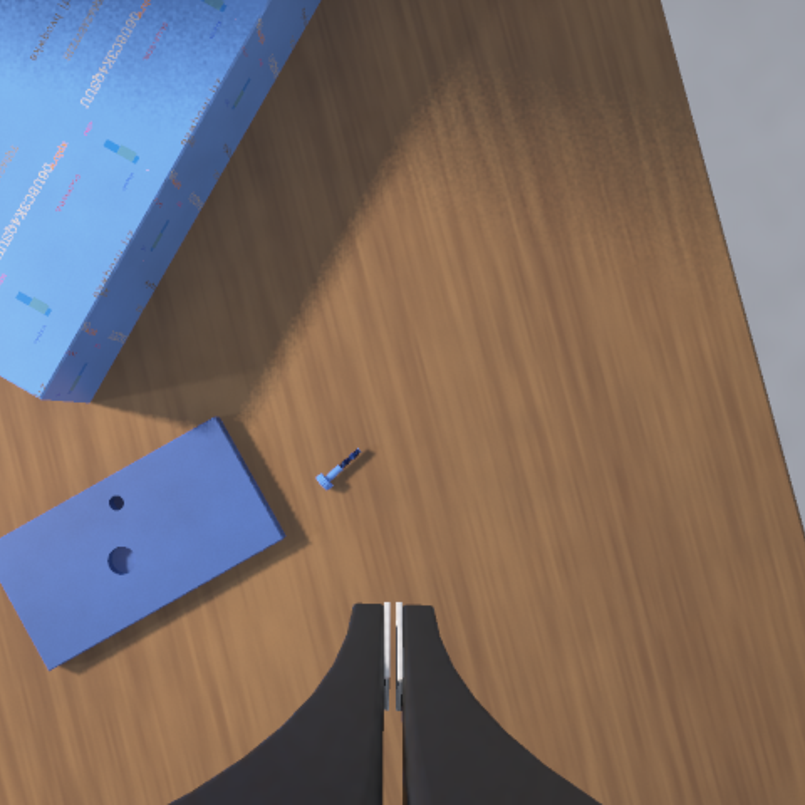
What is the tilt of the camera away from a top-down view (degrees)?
2 degrees

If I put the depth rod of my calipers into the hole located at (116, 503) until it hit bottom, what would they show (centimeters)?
0.7cm

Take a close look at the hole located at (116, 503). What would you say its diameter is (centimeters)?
0.6cm

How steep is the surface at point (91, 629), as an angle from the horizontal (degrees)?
0 degrees

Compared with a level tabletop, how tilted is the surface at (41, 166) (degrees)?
0 degrees

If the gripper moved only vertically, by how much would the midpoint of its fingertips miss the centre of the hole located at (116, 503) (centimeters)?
11.4cm

